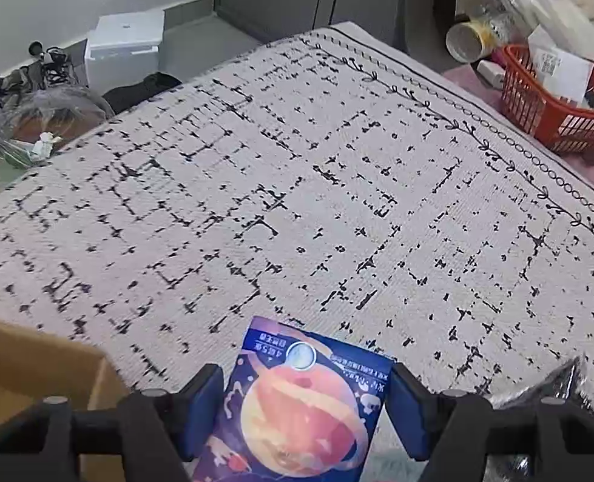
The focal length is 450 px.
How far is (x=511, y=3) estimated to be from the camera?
1.709ft

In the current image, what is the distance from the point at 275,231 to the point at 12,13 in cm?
110.3

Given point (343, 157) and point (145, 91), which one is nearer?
point (343, 157)

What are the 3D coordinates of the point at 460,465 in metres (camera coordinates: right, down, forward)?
(0.029, 0.039, 0.068)

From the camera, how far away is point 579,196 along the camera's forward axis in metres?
0.383

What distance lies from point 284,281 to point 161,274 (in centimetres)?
8.2

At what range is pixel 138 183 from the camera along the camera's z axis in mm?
330

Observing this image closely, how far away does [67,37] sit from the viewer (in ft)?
3.571

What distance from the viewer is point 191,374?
0.826 feet

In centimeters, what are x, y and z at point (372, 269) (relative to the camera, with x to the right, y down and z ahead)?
(5.3, 2.0, 31.2)

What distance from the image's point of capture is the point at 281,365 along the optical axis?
0.415 feet

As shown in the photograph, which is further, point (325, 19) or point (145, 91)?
point (325, 19)

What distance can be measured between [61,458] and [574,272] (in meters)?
0.387

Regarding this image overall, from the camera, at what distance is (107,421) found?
85mm

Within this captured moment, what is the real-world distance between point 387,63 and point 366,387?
426mm

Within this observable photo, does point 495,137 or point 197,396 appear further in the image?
point 495,137

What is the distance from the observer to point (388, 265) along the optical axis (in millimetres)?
315
